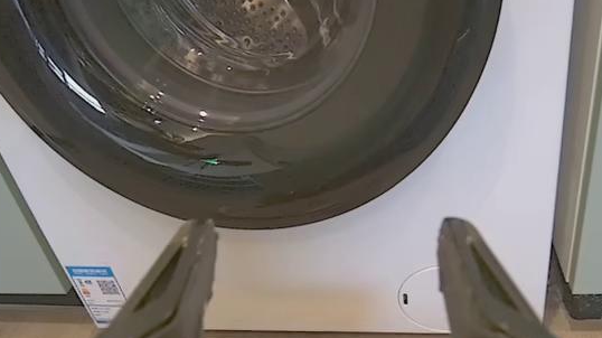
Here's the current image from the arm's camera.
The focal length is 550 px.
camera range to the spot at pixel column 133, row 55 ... 559 millimetres
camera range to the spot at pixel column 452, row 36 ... 442 millimetres
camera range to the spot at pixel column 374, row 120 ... 505 millimetres
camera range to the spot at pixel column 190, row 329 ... 93 millimetres
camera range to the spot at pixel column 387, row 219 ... 599 millimetres
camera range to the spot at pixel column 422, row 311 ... 673 millimetres
